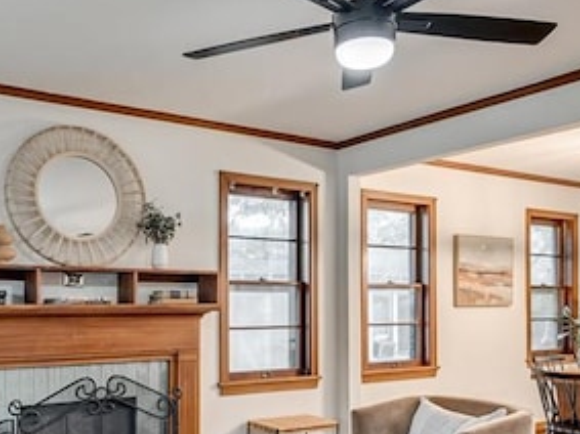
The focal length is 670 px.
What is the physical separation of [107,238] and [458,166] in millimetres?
3505

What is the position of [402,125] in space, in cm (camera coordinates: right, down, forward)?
(76, -62, 503)

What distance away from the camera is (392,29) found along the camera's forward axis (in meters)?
2.49

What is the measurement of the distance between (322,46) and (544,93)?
60.3 inches

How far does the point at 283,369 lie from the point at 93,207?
1982mm

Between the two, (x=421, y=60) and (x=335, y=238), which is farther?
(x=335, y=238)

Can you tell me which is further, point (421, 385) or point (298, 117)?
point (421, 385)

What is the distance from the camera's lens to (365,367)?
17.8ft

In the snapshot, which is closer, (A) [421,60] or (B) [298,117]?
(A) [421,60]

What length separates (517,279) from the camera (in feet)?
22.3

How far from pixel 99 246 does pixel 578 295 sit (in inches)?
213

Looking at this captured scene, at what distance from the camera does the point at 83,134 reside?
4.10m

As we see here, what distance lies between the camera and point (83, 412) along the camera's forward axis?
12.3ft

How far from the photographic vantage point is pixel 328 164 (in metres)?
5.49

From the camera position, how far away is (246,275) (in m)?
4.96

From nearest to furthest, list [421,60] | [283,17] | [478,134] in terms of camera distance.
[283,17] → [421,60] → [478,134]

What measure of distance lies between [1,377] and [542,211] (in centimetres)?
556

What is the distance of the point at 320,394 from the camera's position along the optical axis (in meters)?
5.17

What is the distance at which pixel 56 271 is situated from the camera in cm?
377

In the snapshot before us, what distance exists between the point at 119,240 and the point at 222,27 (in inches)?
62.9

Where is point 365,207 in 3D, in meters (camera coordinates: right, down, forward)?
(0.58, -0.06, 5.64)

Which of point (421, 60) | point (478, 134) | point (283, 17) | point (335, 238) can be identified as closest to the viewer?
point (283, 17)

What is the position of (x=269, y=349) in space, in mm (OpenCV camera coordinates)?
(-164, 1006, 5028)
